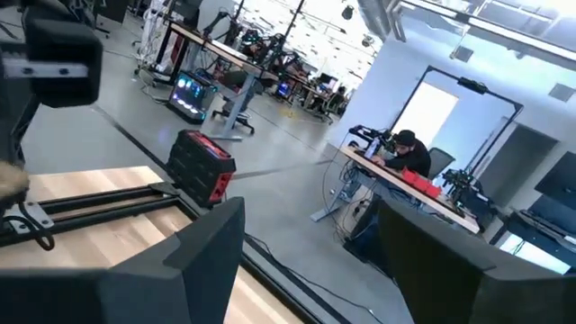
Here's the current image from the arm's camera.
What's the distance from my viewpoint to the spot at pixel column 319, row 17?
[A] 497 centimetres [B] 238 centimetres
A
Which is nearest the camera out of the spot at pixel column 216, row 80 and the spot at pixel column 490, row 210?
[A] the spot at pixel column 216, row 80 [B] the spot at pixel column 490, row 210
B
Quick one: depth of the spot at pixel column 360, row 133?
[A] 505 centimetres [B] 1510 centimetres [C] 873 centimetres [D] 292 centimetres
D
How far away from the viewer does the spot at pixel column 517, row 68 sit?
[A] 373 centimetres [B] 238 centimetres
A
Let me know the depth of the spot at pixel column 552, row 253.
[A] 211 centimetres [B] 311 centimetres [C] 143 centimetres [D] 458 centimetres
A
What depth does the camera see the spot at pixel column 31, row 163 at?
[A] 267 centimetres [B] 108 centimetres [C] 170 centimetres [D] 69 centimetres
C
